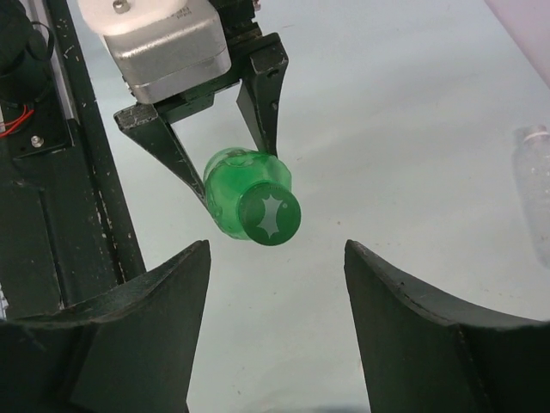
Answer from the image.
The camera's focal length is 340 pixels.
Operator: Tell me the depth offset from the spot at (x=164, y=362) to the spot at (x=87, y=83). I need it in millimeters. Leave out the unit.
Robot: 394
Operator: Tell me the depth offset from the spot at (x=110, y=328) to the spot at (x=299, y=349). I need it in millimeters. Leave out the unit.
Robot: 330
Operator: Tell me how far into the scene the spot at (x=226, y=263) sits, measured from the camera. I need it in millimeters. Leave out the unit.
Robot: 417
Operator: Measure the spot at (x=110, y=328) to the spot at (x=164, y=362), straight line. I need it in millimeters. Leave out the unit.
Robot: 34
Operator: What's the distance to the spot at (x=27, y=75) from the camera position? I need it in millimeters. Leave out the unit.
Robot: 408
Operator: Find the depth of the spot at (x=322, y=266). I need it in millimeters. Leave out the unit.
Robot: 427
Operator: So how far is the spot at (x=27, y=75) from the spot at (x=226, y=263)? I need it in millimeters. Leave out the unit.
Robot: 336
